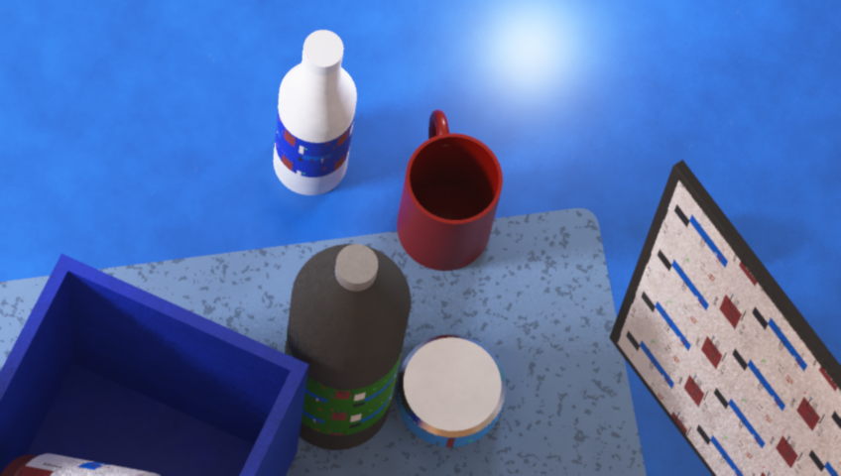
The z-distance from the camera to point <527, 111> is 2.99 meters.
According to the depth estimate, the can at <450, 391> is 2.86 meters from the camera.
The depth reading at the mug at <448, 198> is 2.95 meters.
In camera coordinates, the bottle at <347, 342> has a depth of 2.65 meters.
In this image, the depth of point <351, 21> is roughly 3.00 meters.
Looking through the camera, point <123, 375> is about 2.85 meters away.
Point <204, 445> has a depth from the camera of 2.87 meters.
